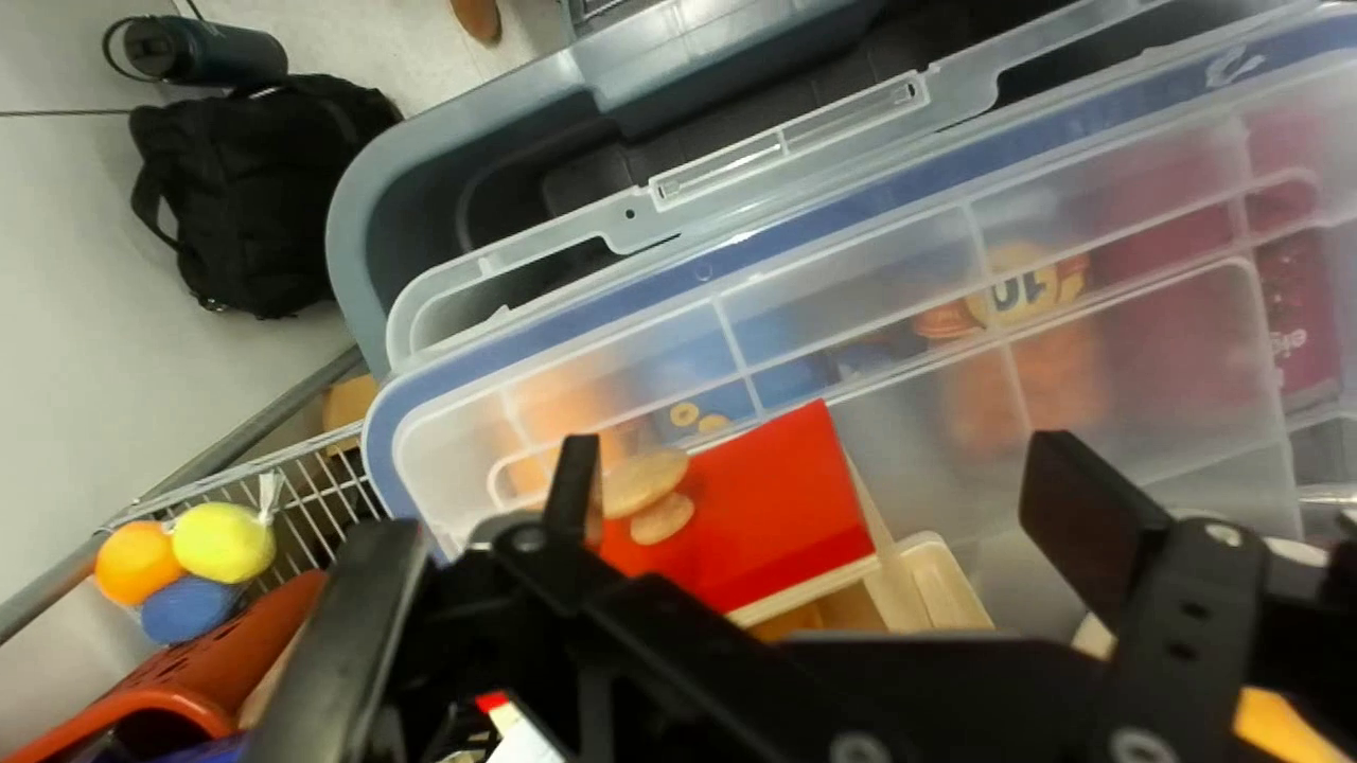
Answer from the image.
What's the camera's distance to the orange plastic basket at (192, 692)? 51.4 centimetres
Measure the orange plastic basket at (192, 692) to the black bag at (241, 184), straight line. 64.4 centimetres
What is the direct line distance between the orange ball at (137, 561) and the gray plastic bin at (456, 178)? 49.9 centimetres
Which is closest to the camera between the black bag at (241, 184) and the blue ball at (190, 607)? the blue ball
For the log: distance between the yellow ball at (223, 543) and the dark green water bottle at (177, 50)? 68.4 centimetres
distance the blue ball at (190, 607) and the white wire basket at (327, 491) 14.9 centimetres
